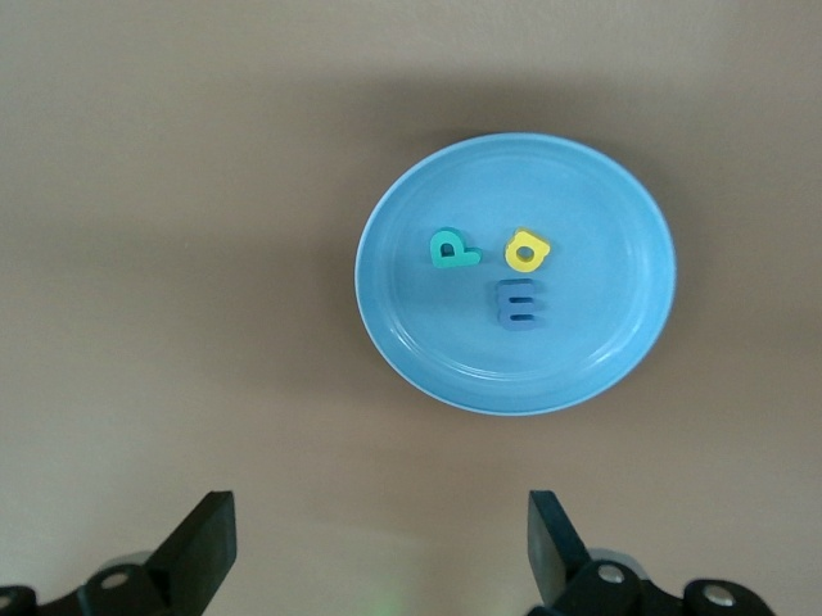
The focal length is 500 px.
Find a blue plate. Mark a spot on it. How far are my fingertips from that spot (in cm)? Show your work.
Where the fingertips would meet: pixel (383, 501), depth ≈ 16.4 cm
Blue plate: pixel (595, 304), depth ≈ 33.2 cm
Ahead = object depth - fingertip depth = 33.2 - 16.4 = 16.8 cm
Right of the fingertips ≈ 13.1 cm
Down from the fingertips ≈ -6.8 cm
Total distance = √(ahead² + right² + down²) = √(16.8² + 13.1² + (-6.8)²) = 22.4 cm
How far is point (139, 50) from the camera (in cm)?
29.5
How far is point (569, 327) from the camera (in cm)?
34.2
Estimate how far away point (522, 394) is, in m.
0.362
